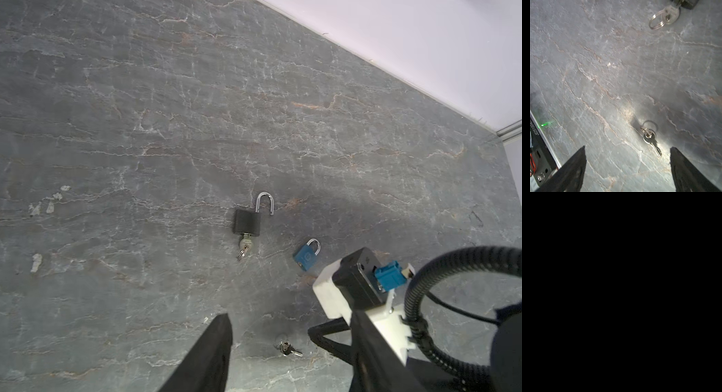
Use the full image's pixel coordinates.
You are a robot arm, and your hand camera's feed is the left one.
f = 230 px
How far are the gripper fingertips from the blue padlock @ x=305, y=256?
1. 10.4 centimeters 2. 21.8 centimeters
2. 21.8 centimeters

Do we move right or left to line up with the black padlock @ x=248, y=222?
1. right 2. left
2. left

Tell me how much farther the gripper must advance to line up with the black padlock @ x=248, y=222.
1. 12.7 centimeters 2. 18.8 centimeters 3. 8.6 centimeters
2. 18.8 centimeters

